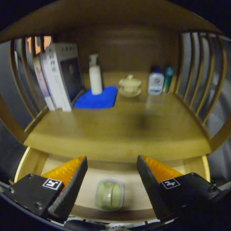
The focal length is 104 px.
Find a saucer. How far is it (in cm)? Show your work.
Pixel: (130, 94)
Endpoints: (118, 92), (140, 93)
Size in the image = √((140 − 118)² + (93 − 92)²) = 22 px
Physical size ≈ 8.8 cm
Distance from the camera = focal length × physical size ÷ size in the image = 104 × 8.8 ÷ 22 = 41.6 cm
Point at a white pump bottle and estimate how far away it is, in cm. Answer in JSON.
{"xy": [95, 75], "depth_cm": 36.8}
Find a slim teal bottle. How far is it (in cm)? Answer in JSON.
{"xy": [167, 80], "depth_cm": 36.8}
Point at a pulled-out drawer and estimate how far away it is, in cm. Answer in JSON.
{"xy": [33, 160], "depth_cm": 21.7}
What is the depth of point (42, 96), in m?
0.310
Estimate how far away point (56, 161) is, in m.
0.274
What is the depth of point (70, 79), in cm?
31.4
